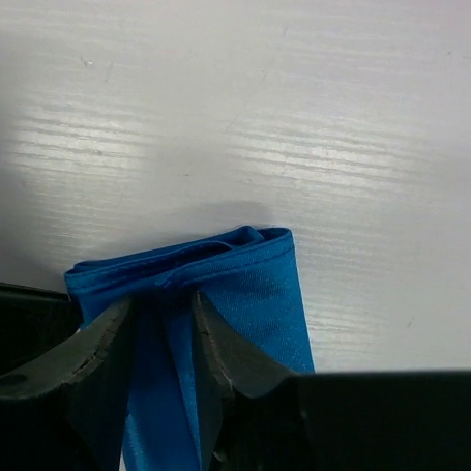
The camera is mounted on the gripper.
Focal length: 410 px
Distance from the claw tips to the napkin at (253,285) is estimated at 3.6 cm.
